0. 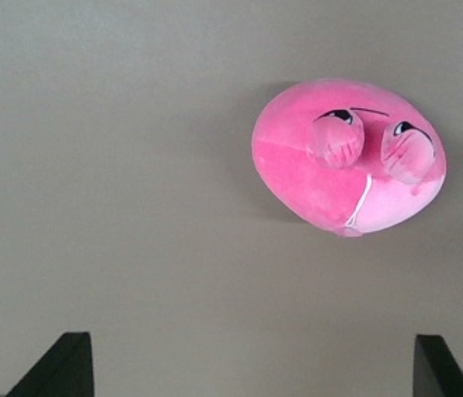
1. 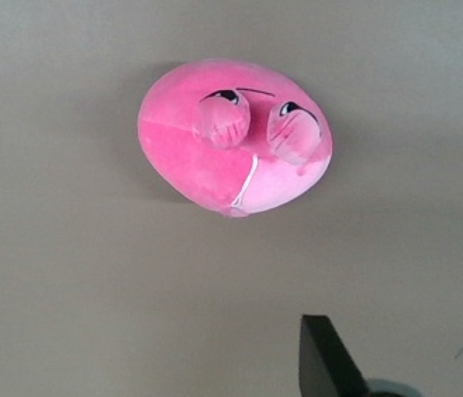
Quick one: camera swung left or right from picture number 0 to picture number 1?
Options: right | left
right
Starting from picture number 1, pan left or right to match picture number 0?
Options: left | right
left
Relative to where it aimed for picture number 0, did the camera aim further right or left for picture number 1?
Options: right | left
right
